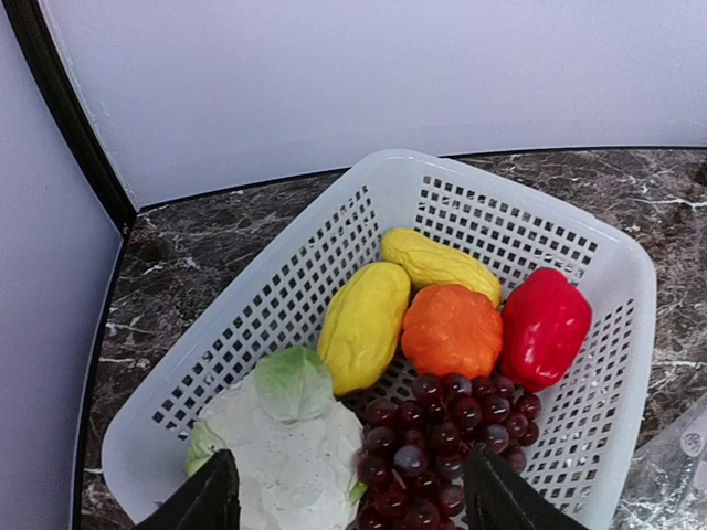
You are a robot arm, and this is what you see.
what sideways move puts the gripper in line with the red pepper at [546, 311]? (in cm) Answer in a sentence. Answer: Seen from the wrist camera, the red pepper at [546, 311] is offset from the fingertips by 14.5 cm to the right.
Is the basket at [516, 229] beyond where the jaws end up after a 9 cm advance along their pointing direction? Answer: Yes
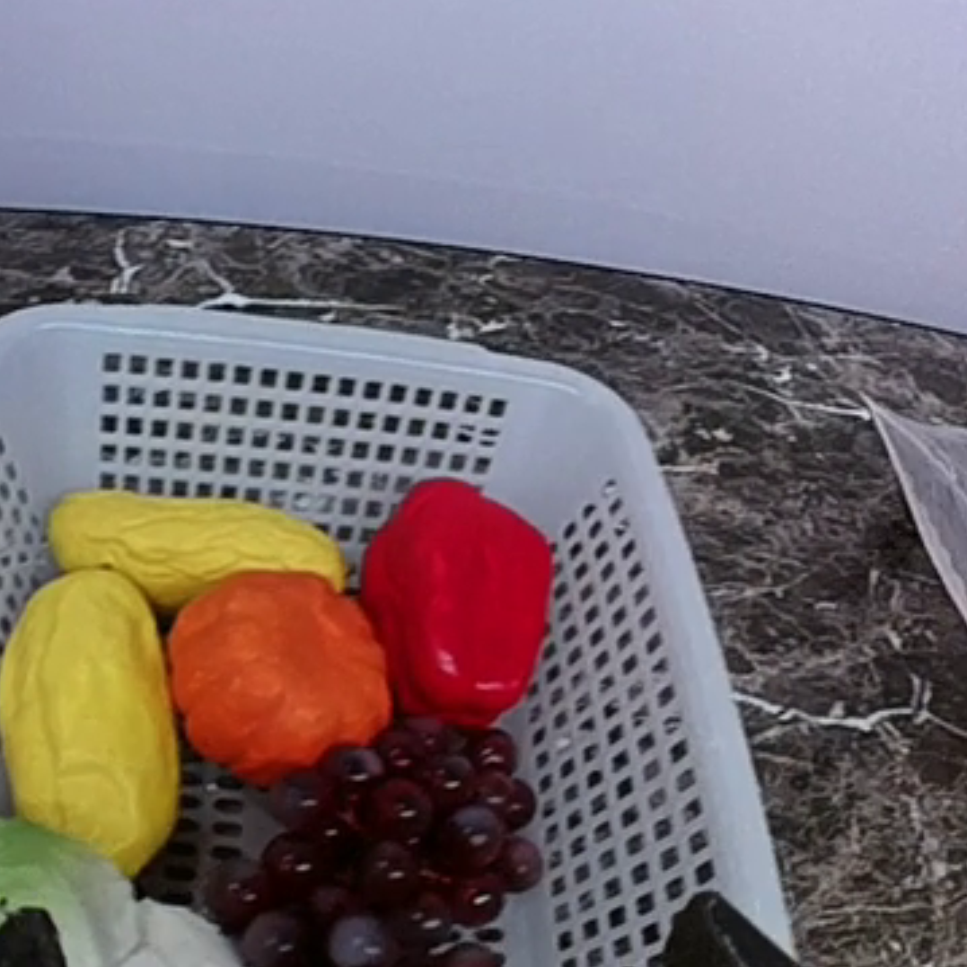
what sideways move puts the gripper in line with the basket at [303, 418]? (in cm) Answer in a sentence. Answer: Seen from the wrist camera, the basket at [303, 418] is offset from the fingertips by 2.2 cm to the left.
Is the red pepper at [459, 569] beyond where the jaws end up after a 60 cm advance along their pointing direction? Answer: No
